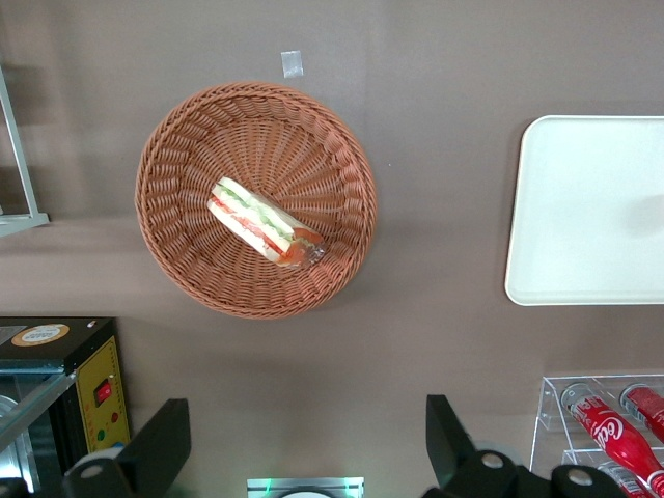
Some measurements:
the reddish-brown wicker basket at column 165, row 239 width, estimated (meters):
0.295
